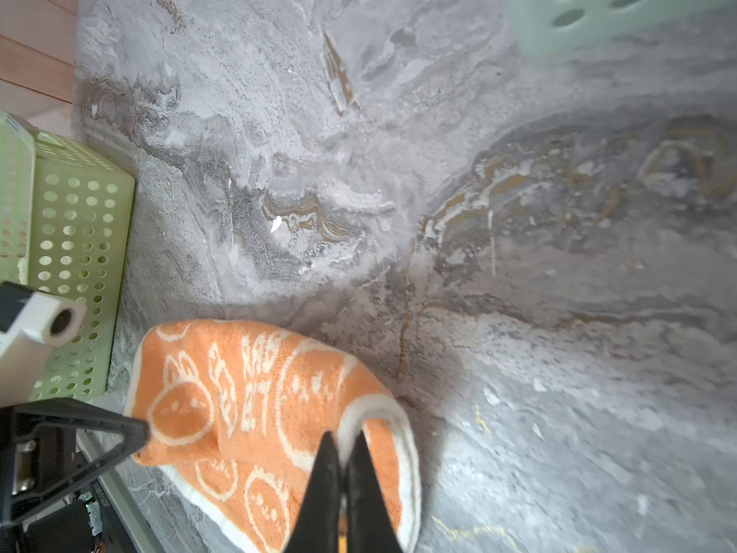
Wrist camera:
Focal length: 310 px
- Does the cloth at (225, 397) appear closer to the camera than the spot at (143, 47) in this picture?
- yes
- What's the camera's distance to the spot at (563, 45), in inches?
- about 4.7 inches
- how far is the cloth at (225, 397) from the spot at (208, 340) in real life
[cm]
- about 3.8 centimeters
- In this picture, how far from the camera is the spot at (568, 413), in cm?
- about 12.9 centimeters
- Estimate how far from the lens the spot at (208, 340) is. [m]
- about 0.206 meters
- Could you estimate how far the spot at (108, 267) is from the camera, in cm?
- about 31.8 centimeters
